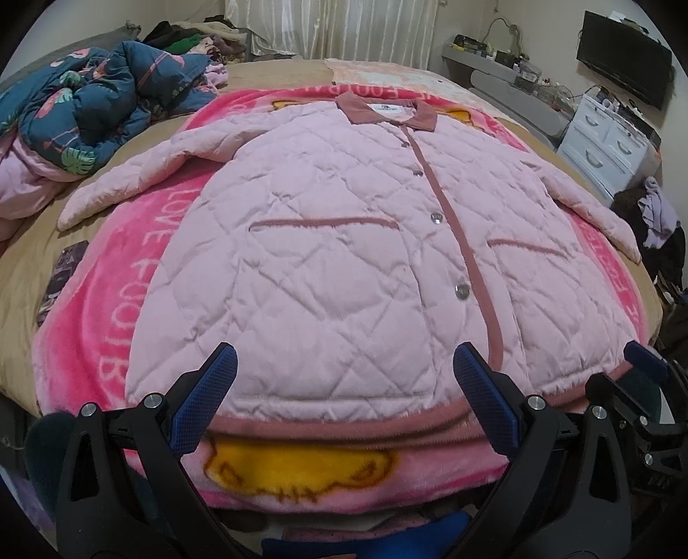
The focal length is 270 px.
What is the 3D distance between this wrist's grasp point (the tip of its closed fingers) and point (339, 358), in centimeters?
4.6

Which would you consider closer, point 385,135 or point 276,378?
point 276,378

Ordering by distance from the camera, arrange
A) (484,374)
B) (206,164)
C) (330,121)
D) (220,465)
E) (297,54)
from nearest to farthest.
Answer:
(484,374)
(220,465)
(206,164)
(330,121)
(297,54)

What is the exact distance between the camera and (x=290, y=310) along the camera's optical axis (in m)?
0.188

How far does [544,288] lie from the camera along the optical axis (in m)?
0.213

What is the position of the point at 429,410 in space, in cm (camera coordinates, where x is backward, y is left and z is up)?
(-16.4, -6.2, -9.8)

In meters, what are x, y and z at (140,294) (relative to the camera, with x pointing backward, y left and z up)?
(-0.215, 0.210, -0.021)

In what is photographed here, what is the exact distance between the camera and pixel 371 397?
0.164 metres

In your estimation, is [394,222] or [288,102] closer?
[394,222]

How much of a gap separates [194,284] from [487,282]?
0.863 ft

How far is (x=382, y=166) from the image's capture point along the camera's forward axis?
348 mm

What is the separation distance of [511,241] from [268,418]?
301 mm

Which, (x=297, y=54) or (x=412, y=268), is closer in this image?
(x=412, y=268)

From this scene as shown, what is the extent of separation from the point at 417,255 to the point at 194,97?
851 mm

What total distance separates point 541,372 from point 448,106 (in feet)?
2.527

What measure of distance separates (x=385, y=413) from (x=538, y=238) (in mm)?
292

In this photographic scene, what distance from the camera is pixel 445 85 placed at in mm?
1033

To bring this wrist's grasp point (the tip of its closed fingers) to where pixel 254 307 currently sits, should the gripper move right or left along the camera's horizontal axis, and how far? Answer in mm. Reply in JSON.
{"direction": "left", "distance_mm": 66}

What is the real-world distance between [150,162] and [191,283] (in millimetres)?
322

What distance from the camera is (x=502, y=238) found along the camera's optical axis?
0.265 meters

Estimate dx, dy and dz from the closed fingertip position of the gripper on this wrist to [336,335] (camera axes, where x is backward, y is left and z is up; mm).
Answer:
(-48, 4, -7)

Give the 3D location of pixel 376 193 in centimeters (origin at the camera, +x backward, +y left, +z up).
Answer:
(-29.6, -3.8, 9.3)

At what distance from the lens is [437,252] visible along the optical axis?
240 mm

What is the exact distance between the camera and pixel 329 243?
0.227m

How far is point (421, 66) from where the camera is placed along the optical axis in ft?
6.959

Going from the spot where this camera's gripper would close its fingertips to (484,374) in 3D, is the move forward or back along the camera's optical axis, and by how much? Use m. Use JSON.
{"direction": "back", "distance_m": 0.047}

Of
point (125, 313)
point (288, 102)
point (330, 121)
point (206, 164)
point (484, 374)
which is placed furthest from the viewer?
point (288, 102)
